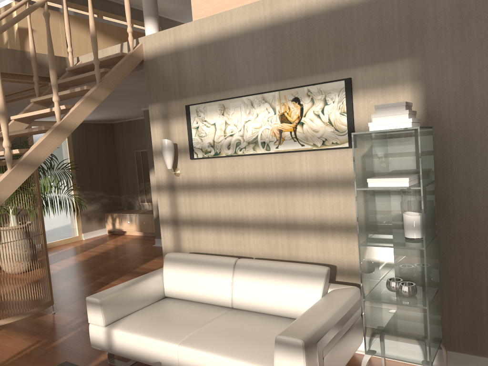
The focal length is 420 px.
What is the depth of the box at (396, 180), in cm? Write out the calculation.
Opposite edges: (367, 181), (418, 180)
True size ≈ 29.2 cm
Apparent size = √((418 - 367)² + (181 - 180)²) = 51 px
Depth = focal length × true size / apparent size = 420 × 29.2 / 51 = 240.5 cm
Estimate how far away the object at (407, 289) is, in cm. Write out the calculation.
Opposite edges: (398, 289), (417, 289)
True size ≈ 11.0 cm
Apparent size = 417 - 398 = 19 px
Depth = focal length × true size / apparent size = 420 × 11.0 / 19 = 243.2 cm
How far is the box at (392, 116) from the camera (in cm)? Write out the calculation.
Opposite edges: (371, 115), (416, 113)
True size ≈ 25.4 cm
Apparent size = √((416 - 371)² + (115 - 113)²) = 45 px
Depth = focal length × true size / apparent size = 420 × 25.4 / 45 = 237.1 cm
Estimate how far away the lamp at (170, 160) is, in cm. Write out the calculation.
Opposite edges: (167, 139), (175, 176)
True size ≈ 35.1 cm
Apparent size = √((175 - 167)² + (176 - 139)²) = 38 px
Depth = focal length × true size / apparent size = 420 × 35.1 / 38 = 387.9 cm
